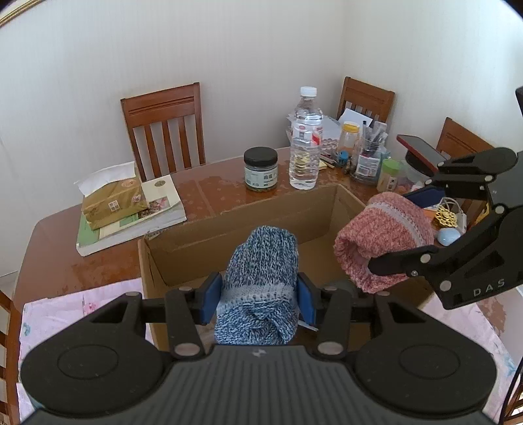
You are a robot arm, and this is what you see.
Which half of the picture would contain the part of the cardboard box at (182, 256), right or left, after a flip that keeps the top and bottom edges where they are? Right
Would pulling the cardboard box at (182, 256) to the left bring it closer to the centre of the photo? No
